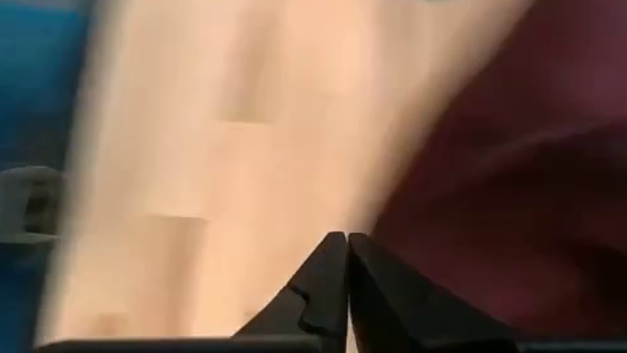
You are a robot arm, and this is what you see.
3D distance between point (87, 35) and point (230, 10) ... 115 millimetres
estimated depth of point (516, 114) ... 278 millimetres
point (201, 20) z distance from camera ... 321 millimetres
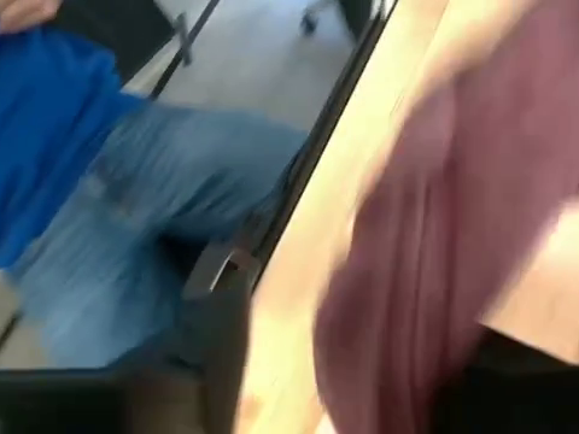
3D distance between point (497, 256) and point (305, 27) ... 1860 millimetres
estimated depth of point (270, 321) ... 322 millimetres
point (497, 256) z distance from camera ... 77 millimetres
